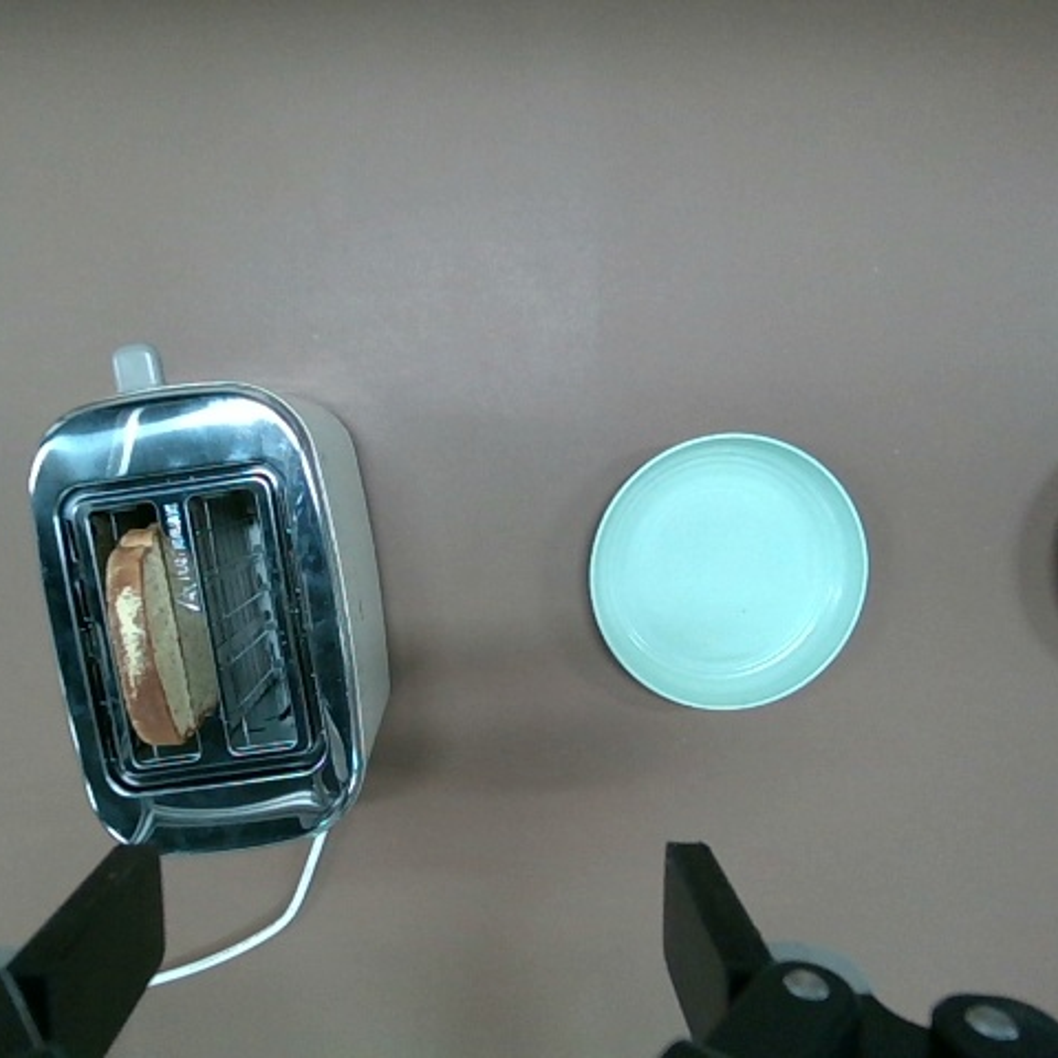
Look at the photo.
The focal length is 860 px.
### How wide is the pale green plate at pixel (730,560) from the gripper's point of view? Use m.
About 0.197 m

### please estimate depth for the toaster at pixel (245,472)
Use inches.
About 17.0 in

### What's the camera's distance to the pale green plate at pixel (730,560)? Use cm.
About 61.8 cm

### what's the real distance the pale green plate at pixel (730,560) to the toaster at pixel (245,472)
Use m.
About 0.358 m

